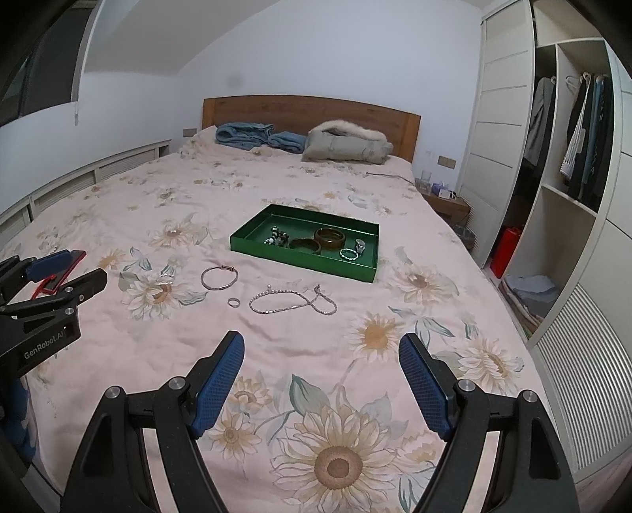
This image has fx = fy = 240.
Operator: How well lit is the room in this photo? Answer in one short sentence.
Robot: The room is evenly lit and bright enough to see things clearly.
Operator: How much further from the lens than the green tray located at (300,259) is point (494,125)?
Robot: Roughly 73 centimeters.
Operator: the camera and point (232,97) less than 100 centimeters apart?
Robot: nope
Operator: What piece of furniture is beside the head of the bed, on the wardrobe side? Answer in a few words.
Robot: A small wooden nightstand
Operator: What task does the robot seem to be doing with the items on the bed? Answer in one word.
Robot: Tidying
